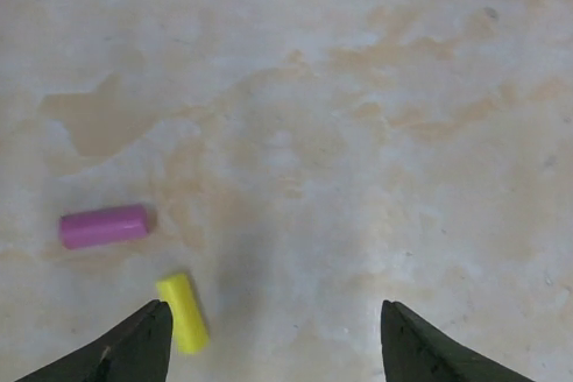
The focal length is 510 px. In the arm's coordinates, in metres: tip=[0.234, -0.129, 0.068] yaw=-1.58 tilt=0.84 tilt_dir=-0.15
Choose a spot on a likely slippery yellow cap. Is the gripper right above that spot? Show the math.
Likely slippery yellow cap: pixel (175, 284)
Spot straight below the gripper: (253, 290)
Gap right in the image ≈ -0.031 m
Gap up in the image ≈ 0.004 m
Image right, in the arm's axes = (cos(yaw), sin(yaw)) = (cos(-1.58), sin(-1.58)) = (-0.009, -1.000)
Image up, in the arm's axes = (-sin(yaw), cos(yaw)) = (1.000, -0.009)
Move = gap right * image right + gap up * image up = -0.031 * (-0.009, -1.000) + 0.004 * (1.000, -0.009) = (0.004, 0.031) m
Target = tip + move = (0.234, -0.129) + (0.004, 0.031) = (0.238, -0.098) m
Distance to move = sqrt(0.004^2 + 0.031^2) = 0.031 m
Lined up (within 0.02 m)? 0.031 >= 0.02, so no
